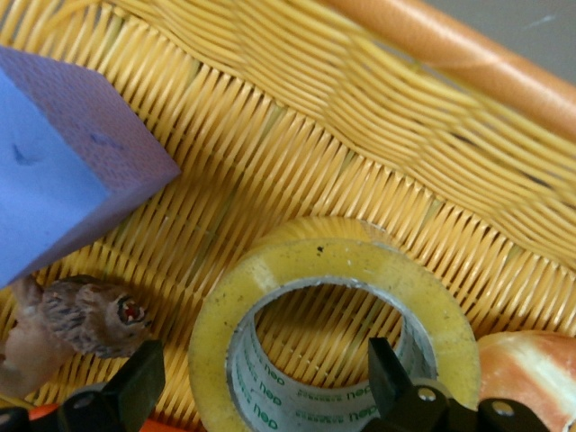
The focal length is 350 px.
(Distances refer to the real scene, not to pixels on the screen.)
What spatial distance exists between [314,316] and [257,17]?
137 millimetres

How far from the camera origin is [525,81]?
9.5 centimetres

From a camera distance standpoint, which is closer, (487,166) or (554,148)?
(554,148)

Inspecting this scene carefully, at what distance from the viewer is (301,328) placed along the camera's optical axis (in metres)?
0.182

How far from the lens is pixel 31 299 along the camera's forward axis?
6.28 inches

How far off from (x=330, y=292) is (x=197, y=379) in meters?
0.075

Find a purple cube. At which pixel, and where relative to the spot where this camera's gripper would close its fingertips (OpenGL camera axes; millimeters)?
(64, 161), offset (-63, 78, 51)

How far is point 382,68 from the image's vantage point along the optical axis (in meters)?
0.110

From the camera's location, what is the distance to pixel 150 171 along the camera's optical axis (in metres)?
0.144

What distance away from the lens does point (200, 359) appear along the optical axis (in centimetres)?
13.6

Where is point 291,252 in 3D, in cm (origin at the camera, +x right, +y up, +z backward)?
(0.0, -1.2, -12.4)

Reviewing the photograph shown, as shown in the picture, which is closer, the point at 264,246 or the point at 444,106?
the point at 444,106

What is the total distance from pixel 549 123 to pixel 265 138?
0.110m

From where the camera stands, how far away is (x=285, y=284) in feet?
0.415

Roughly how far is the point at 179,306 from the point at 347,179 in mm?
110

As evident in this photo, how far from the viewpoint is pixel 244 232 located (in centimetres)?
17.7

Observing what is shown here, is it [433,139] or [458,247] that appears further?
[458,247]

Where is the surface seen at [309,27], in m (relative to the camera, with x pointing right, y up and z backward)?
(0.006, 0.059, -0.108)
